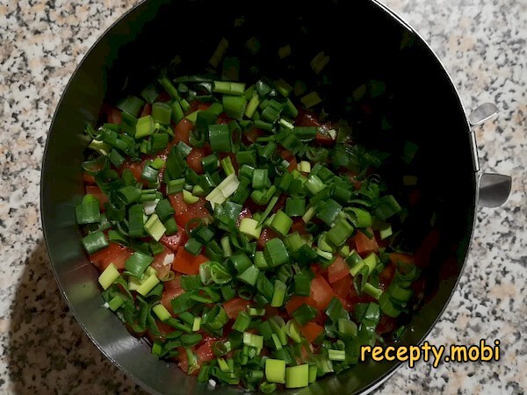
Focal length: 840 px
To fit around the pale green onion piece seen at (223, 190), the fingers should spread 0.7 cm.
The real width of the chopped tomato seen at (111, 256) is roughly 1.1 cm.
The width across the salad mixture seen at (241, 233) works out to 15.3 cm.
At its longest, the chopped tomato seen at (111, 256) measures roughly 1.9 cm.
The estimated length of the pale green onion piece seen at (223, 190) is 1.6 cm.
